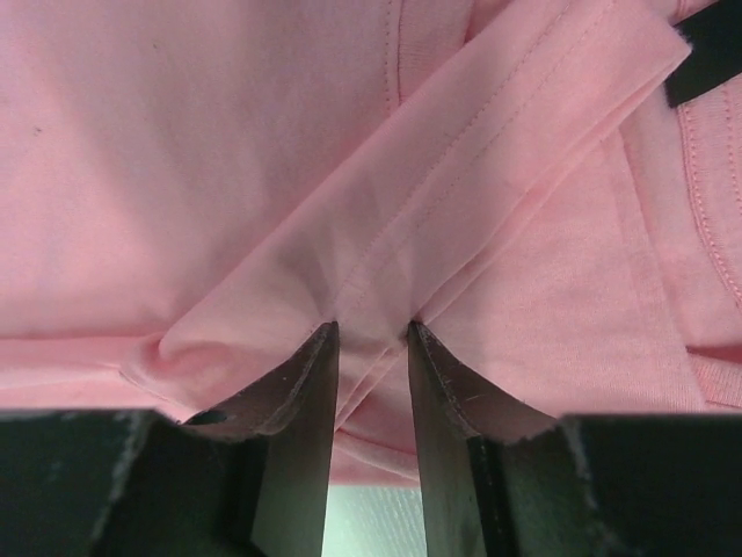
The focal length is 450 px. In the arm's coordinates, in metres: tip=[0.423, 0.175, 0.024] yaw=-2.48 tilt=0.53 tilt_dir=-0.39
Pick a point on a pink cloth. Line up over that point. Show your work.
Pink cloth: pixel (235, 174)
Going straight down, the gripper lands at: (368, 330)
Gap right in the picture: about -0.044 m
Gap up in the picture: about 0.049 m
Picture right, in the arm's axes = (cos(yaw), sin(yaw)) = (cos(-2.48), sin(-2.48)) = (-0.789, -0.614)
Picture up, in the arm's axes = (-sin(yaw), cos(yaw)) = (0.614, -0.789)
Move = gap right * picture right + gap up * picture up = -0.044 * (-0.789, -0.614) + 0.049 * (0.614, -0.789) = (0.065, -0.012) m
Goal = tip + move = (0.423, 0.175) + (0.065, -0.012) = (0.488, 0.163) m
Length of the move = sqrt(0.065^2 + (-0.012)^2) = 0.066 m
Already lined up (within 0.02 m)? 0.066 >= 0.02, so no
